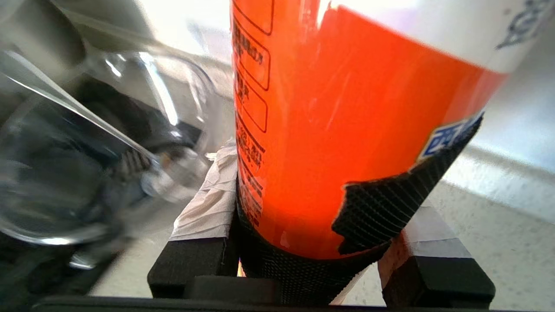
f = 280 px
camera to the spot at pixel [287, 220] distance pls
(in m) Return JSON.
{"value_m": 0.067}
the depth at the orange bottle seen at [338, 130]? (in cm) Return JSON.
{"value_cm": 4.8}
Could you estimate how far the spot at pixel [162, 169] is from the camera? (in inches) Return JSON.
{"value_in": 8.2}
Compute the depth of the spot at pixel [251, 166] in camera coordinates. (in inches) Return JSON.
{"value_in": 2.6}
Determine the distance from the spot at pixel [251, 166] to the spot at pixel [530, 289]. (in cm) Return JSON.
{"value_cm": 23.0}
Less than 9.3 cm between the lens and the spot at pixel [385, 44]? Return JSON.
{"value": true}
